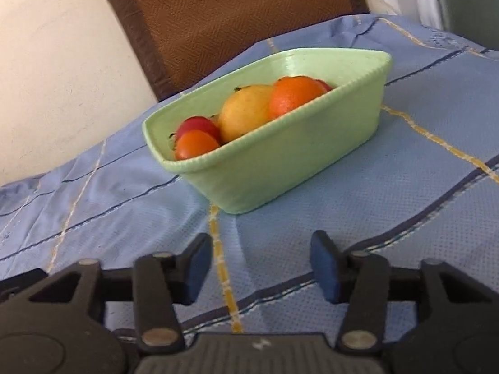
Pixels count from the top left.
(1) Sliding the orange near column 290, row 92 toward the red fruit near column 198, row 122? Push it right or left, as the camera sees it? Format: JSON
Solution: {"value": "left"}
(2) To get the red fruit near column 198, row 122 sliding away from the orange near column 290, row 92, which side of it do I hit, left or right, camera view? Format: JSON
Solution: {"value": "right"}
